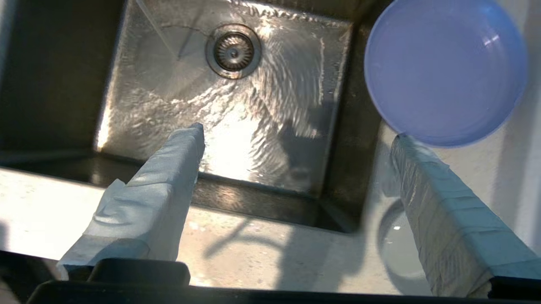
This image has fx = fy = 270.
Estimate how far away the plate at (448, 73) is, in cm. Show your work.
Physical size ≈ 20.0 cm
Endpoints: (364, 73), (527, 73)
Apparent size = 527 − 364 = 163 px
Distance from the camera = focal length × physical size / apparent size = 270 × 20.0 / 163 = 33.1 cm
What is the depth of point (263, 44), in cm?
59.7
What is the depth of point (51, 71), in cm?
44.0
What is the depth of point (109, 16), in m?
0.543
